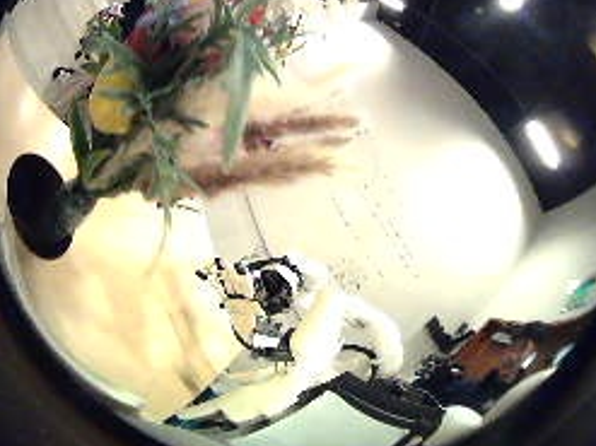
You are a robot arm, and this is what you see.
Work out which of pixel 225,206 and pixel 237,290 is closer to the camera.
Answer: pixel 237,290
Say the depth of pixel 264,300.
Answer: 0.419 m
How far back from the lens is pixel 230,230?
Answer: 1.368 m
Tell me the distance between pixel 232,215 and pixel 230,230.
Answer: 0.109 m
